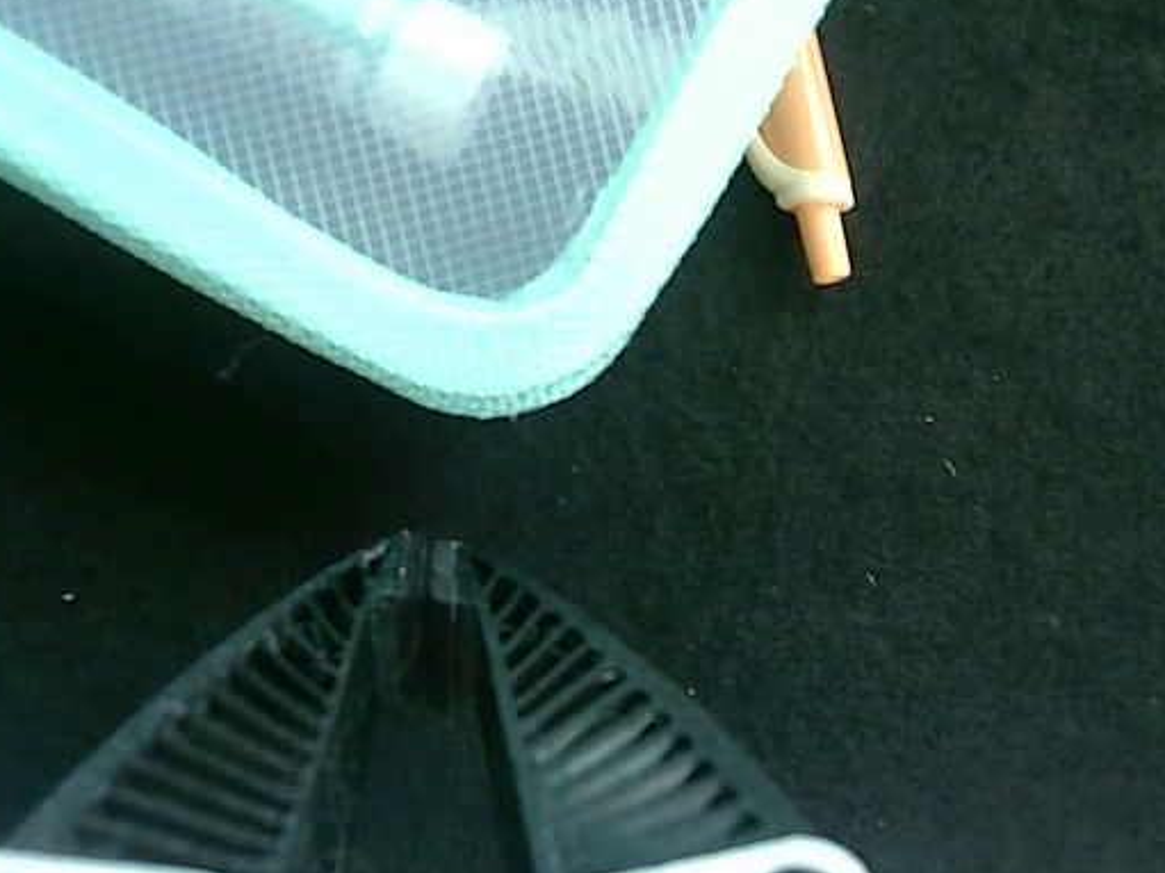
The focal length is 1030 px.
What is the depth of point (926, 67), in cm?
17.8
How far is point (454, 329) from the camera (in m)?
0.12
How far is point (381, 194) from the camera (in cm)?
15.8
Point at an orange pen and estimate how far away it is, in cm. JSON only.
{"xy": [796, 153], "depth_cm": 16.1}
